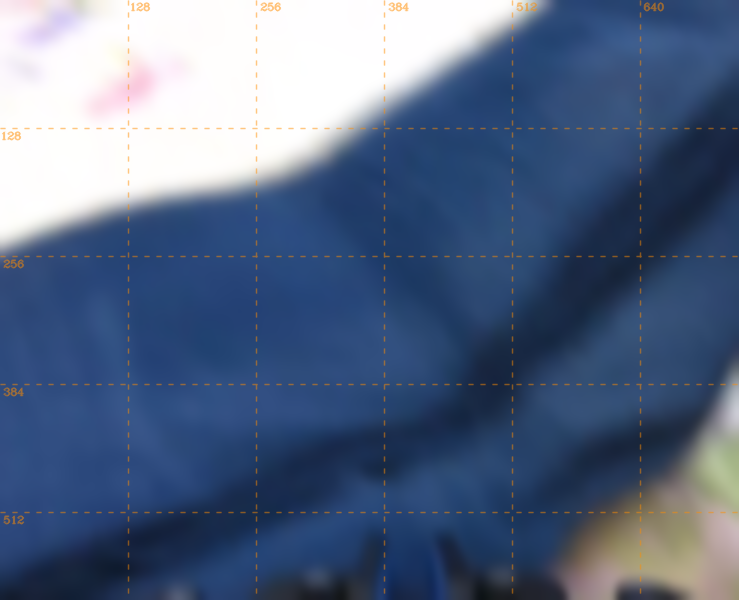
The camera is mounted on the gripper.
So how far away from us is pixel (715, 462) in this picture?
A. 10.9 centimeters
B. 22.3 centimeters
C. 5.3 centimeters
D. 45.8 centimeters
B
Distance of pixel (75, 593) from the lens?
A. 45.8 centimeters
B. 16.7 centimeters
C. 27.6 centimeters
B
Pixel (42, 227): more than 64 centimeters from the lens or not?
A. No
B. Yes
A
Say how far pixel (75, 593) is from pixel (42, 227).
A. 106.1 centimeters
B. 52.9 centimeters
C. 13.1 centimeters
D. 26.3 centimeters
D
